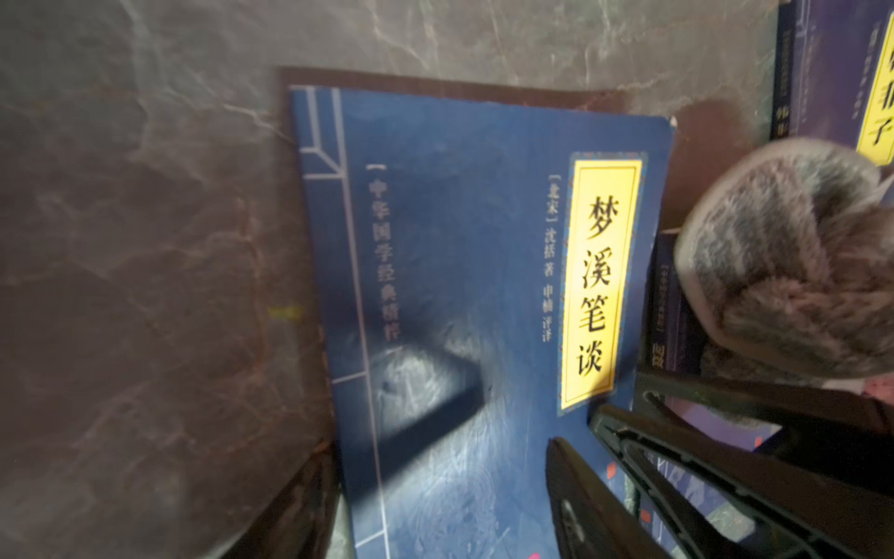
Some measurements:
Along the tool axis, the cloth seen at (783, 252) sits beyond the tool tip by 7 centimetres.
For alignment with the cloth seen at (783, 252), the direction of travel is right.
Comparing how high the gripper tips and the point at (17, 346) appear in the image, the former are lower.
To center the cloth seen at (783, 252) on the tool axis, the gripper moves 16 centimetres right and 3 centimetres up.
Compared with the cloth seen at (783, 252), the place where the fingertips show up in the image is lower.
